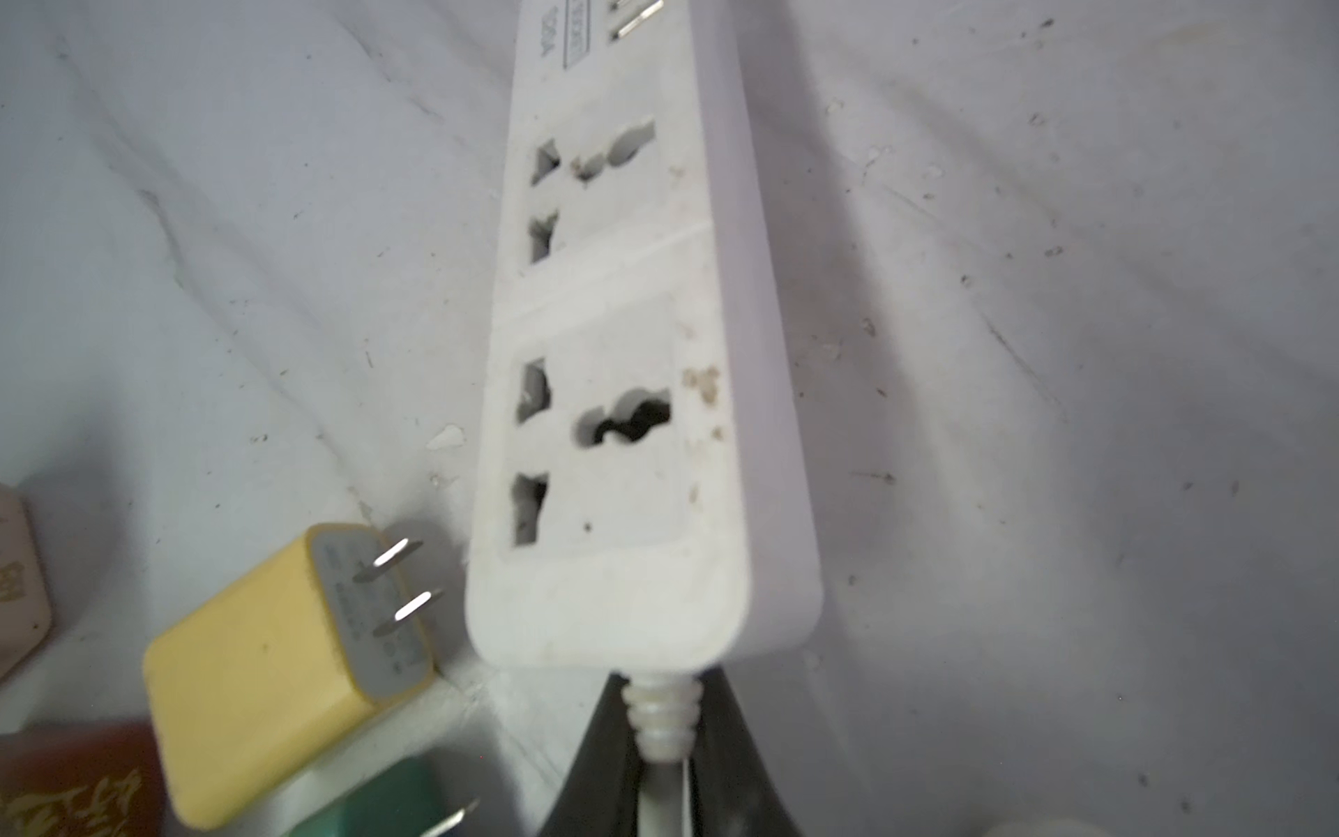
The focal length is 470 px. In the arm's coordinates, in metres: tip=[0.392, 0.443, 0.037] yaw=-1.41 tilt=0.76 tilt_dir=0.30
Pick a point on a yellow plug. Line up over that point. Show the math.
Yellow plug: at (300, 652)
Where the gripper would land: (665, 680)
Gap right in the picture: about -0.076 m
Gap up in the picture: about 0.004 m
Picture right, in the arm's axes = (cos(yaw), sin(yaw)) = (cos(-1.41), sin(-1.41)) = (0.160, -0.987)
Picture up, in the arm's axes = (-sin(yaw), cos(yaw)) = (0.987, 0.160)
Move = gap right * picture right + gap up * picture up = -0.076 * (0.160, -0.987) + 0.004 * (0.987, 0.160) = (-0.008, 0.076) m
New position = tip + move = (0.392, 0.443) + (-0.008, 0.076) = (0.384, 0.519) m
Length of the move = sqrt((-0.008)^2 + 0.076^2) = 0.076 m
Lined up to begin with (within 0.02 m)? 0.076 >= 0.02, so no
